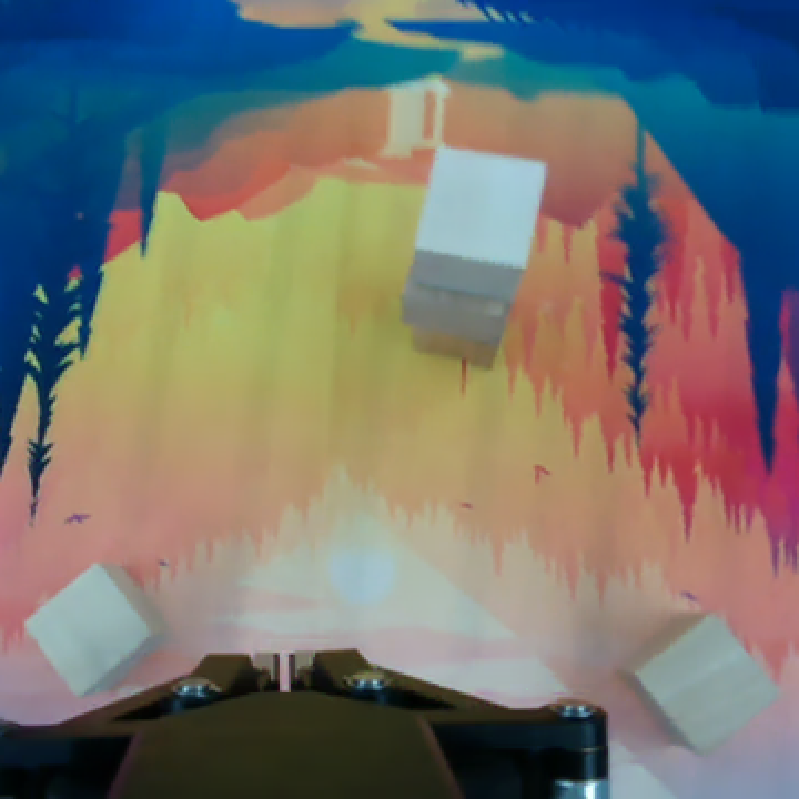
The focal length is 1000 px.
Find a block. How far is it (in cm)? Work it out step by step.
Location: (94, 629)
Edges: (53, 665), (144, 593)
Size in pixels = √((144 - 53)² + (665 - 593)²) = 116 px
True size ≈ 3.6 cm
Distance from the camera = focal length · true size / size in pixels = 1000 · 3.6 / 116 = 31.0 cm
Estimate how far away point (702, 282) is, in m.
0.348
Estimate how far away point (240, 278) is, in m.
0.366
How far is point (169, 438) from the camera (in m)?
0.358
